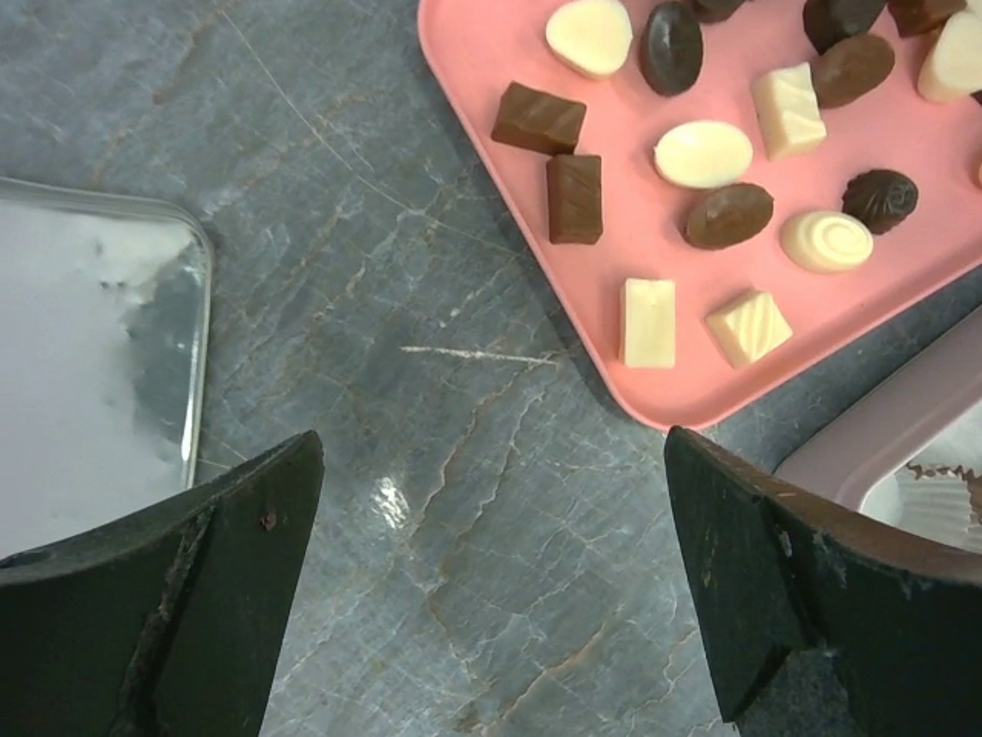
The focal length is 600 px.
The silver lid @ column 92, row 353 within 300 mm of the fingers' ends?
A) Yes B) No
A)
